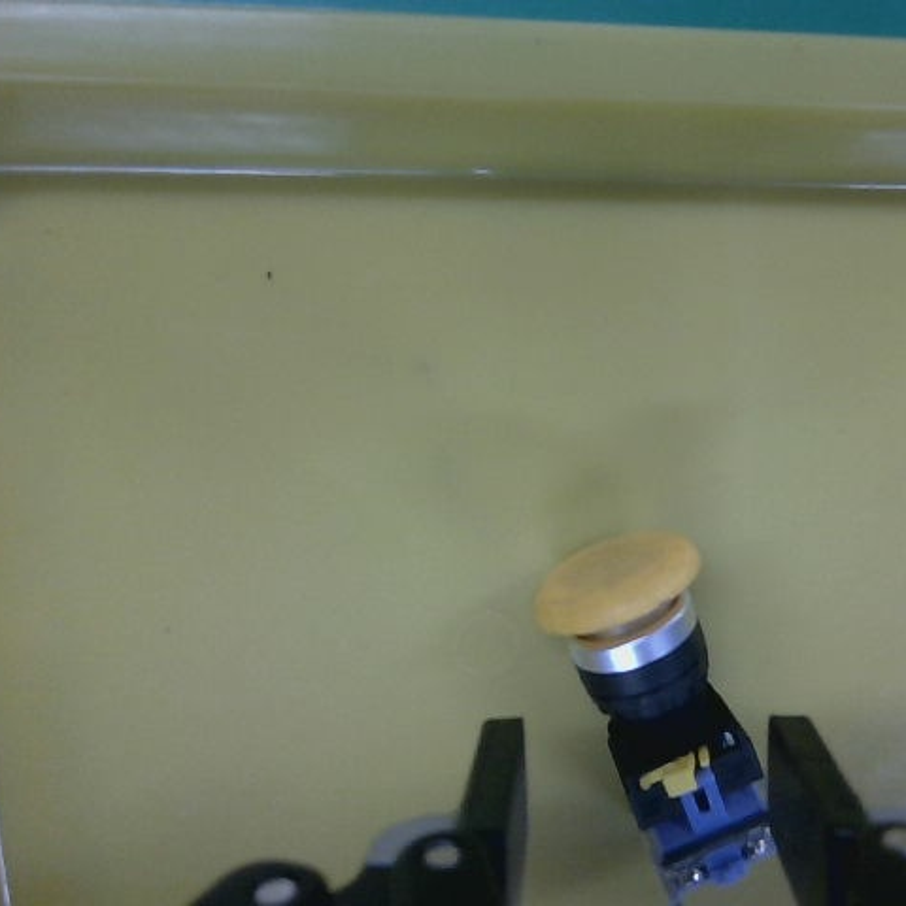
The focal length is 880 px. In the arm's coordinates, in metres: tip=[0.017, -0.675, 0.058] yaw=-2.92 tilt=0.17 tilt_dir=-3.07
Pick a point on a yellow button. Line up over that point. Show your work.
Yellow button: pixel (618, 580)
Going straight down, the gripper lands at: (616, 709)
Error right in the picture ≈ 0.002 m
Error up in the picture ≈ 0.026 m
Picture right, in the arm's axes = (cos(yaw), sin(yaw)) = (cos(-2.92), sin(-2.92)) = (-0.976, -0.220)
Picture up, in the arm's axes = (-sin(yaw), cos(yaw)) = (0.220, -0.976)
Move = error right × picture right + error up × picture up = 0.002 × (-0.976, -0.220) + 0.026 × (0.220, -0.976) = (0.004, -0.026) m
Goal = tip + move = (0.017, -0.675) + (0.004, -0.026) = (0.021, -0.701) m
Distance to move = √(0.004² + (-0.026)²) = 0.026 m
Lined up before moving (within 0.02 m)? 0.026 ≥ 0.02, so no
